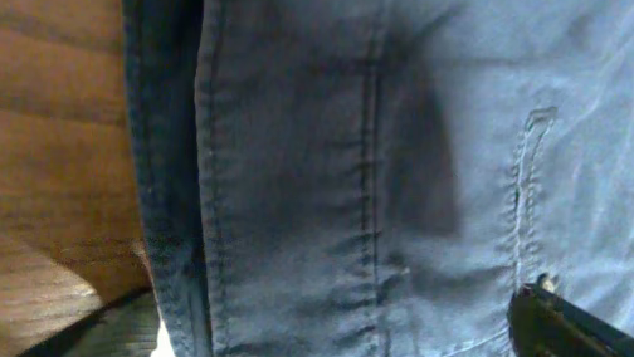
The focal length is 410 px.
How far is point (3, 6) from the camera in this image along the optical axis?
0.258 ft

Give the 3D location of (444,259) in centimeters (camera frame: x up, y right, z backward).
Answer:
(-2.5, 4.0, -12.7)

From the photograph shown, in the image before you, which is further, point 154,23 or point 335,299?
point 335,299

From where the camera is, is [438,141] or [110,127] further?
[438,141]

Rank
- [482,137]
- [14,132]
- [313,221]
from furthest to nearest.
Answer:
[482,137], [313,221], [14,132]

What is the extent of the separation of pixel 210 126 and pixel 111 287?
0.044 m

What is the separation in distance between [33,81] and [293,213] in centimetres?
6.2

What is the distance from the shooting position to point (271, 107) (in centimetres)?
9.8

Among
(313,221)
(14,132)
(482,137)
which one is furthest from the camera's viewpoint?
(482,137)

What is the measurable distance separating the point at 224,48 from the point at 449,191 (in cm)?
7.7

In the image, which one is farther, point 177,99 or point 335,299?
point 335,299

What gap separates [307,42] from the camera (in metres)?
0.099

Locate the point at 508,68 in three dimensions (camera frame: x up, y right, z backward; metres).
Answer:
(0.036, 0.062, -0.128)

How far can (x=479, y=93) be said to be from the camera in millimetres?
124

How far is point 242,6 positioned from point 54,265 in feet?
0.228

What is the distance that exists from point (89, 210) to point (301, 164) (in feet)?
0.159

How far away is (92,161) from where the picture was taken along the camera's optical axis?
9.0 cm

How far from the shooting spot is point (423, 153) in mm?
118

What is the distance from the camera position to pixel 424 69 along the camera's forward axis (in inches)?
4.48

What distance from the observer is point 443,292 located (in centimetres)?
12.8

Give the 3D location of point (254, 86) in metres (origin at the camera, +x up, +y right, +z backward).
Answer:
(0.022, -0.014, -0.095)

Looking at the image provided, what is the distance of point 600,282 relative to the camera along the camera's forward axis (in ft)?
0.572

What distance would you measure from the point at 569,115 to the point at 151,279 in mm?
150
